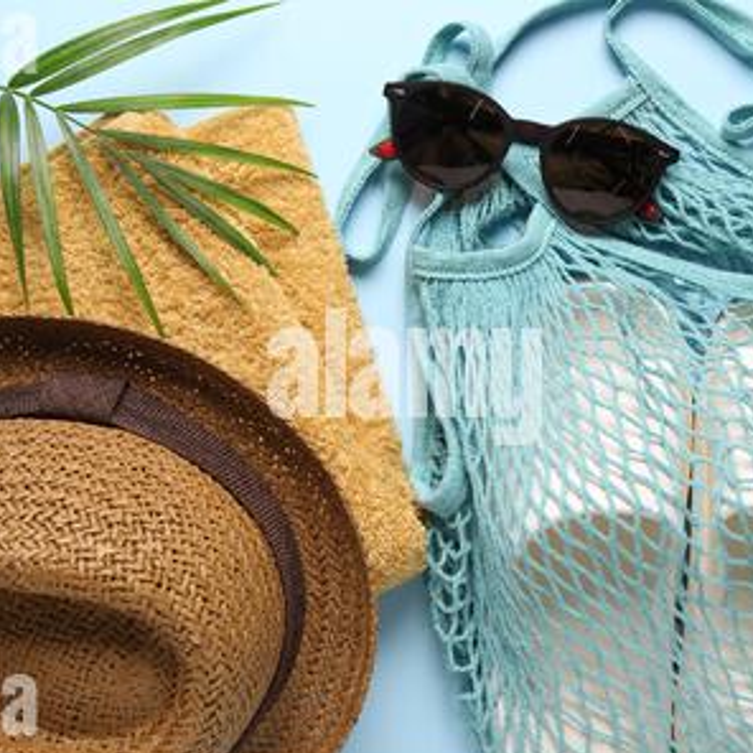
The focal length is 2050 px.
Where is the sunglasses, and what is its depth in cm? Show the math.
Pixel: (489, 133)
Opposite edges: (393, 120), (657, 184)
Size in pixels = sqrt((657 - 393)^2 + (184 - 120)^2) = 272 px
Actual size: about 13.6 cm
Depth = focal length * actual size / size in pixels = 2050 * 13.6 / 272 = 102.5 cm
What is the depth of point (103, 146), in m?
1.02
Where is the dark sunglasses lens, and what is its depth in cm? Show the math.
Pixel: (601, 171)
Opposite edges: (545, 176), (665, 166)
Size in pixels = sqrt((665 - 545)^2 + (176 - 166)^2) = 120 px
Actual size: about 5.9 cm
Depth = focal length * actual size / size in pixels = 2050 * 5.9 / 120 = 100.8 cm
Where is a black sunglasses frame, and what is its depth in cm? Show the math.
Pixel: (535, 141)
Opposite edges: (390, 110), (662, 176)
Size in pixels = sqrt((662 - 390)^2 + (176 - 110)^2) = 280 px
Actual size: about 14.1 cm
Depth = focal length * actual size / size in pixels = 2050 * 14.1 / 280 = 103.2 cm
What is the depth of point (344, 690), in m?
0.96
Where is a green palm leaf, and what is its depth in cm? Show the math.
Pixel: (176, 103)
Opposite edges: (59, 108), (306, 103)
Size in pixels = sqrt((306 - 59)^2 + (108 - 103)^2) = 247 px
Actual size: about 12.4 cm
Depth = focal length * actual size / size in pixels = 2050 * 12.4 / 247 = 102.9 cm
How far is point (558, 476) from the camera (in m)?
0.99
